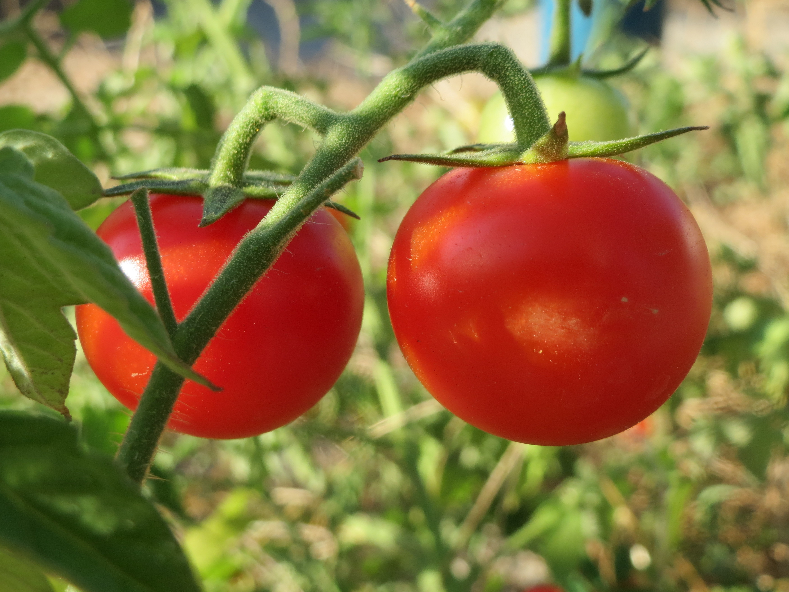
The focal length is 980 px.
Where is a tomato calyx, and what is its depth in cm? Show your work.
Pixel: (539, 149)
Edges: (378, 161), (707, 128)
Apparent span = sqrt((707 - 378)**2 + (161 - 128)**2) = 331 px
Actual span ~ 4.8 cm
Depth = focal length * actual span / apparent span = 980 * 4.8 / 331 = 14.2 cm
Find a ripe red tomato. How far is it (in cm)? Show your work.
Pixel: (551, 296)
Edges: (387, 293), (709, 301)
Apparent span = sqrt((709 - 387)**2 + (301 - 293)**2) = 322 px
Actual span ~ 4.4 cm
Depth = focal length * actual span / apparent span = 980 * 4.4 / 322 = 13.4 cm
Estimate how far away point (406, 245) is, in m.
0.143
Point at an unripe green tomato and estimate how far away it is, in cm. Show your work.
Pixel: (567, 98)
Edges: (480, 117), (626, 106)
Apparent span = sqrt((626 - 480)**2 + (117 - 106)**2) = 146 px
Actual span ~ 2.8 cm
Depth = focal length * actual span / apparent span = 980 * 2.8 / 146 = 18.8 cm
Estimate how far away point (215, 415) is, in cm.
14.7
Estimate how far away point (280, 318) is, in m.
0.145
